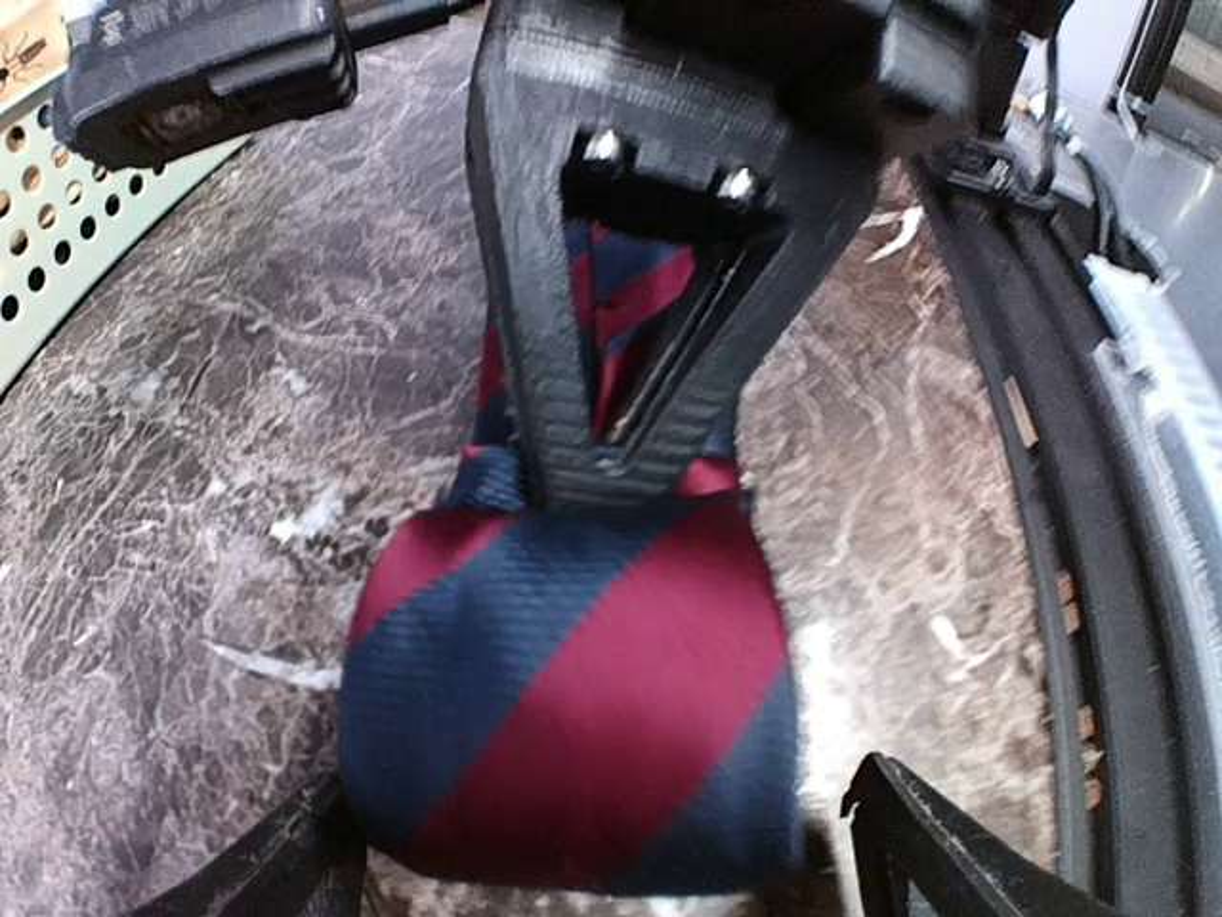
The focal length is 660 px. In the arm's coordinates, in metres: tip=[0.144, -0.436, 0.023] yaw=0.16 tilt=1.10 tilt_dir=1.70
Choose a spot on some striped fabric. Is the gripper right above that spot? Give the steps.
Striped fabric: pixel (566, 702)
Spot straight below the gripper: (610, 808)
Error right in the image ≈ -0.006 m
Error up in the image ≈ 0.007 m
Image right, in the arm's axes = (cos(yaw), sin(yaw)) = (cos(0.16), sin(0.16)) = (0.987, 0.159)
Image up, in the arm's axes = (-sin(yaw), cos(yaw)) = (-0.159, 0.987)
Move = error right × image right + error up × image up = -0.006 × (0.987, 0.159) + 0.007 × (-0.159, 0.987) = (-0.007, 0.006) m
New position = tip + move = (0.144, -0.436) + (-0.007, 0.006) = (0.137, -0.430) m
Length of the move = √((-0.007)² + 0.006²) = 0.009 m
Lined up (within 0.02 m)? 0.009 < 0.02, so yes
